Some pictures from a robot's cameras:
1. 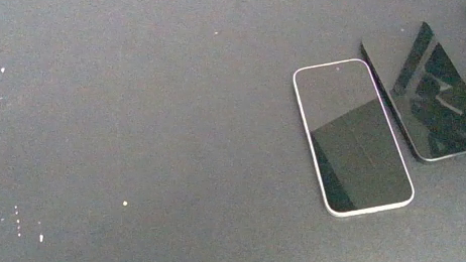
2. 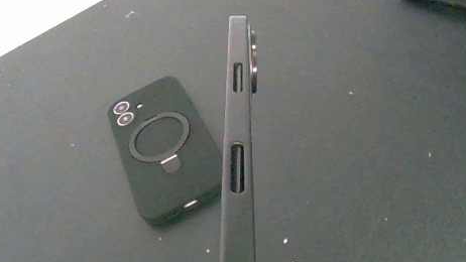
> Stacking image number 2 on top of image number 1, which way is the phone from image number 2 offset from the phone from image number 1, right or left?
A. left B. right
A
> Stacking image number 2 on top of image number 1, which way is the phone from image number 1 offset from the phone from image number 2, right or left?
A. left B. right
B
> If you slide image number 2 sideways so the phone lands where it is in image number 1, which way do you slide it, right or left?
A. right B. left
A
